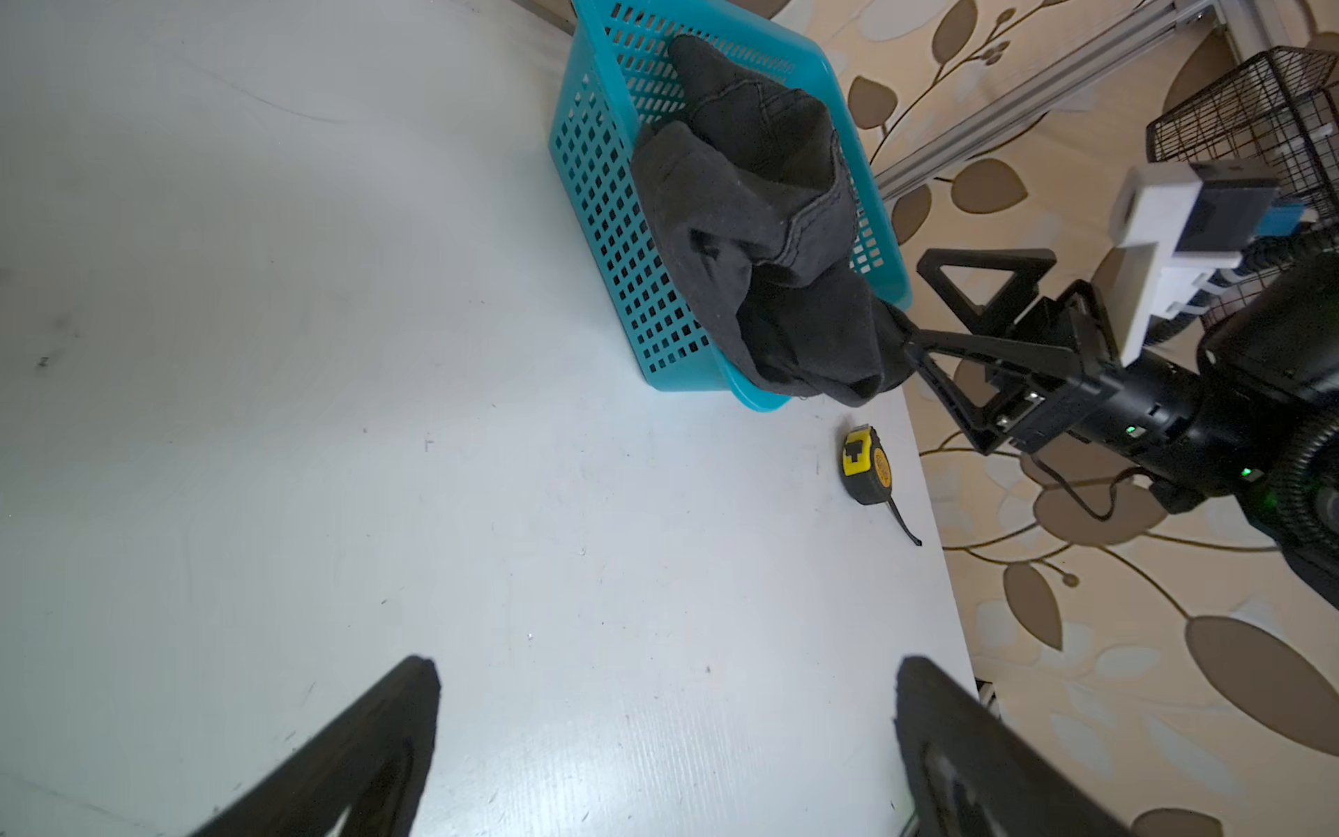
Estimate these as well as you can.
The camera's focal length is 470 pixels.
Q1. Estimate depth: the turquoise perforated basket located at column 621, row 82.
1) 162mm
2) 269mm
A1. 2

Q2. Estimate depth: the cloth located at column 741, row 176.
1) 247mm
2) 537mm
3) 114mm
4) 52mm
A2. 1

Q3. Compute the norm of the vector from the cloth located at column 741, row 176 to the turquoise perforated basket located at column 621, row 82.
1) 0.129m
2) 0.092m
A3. 2

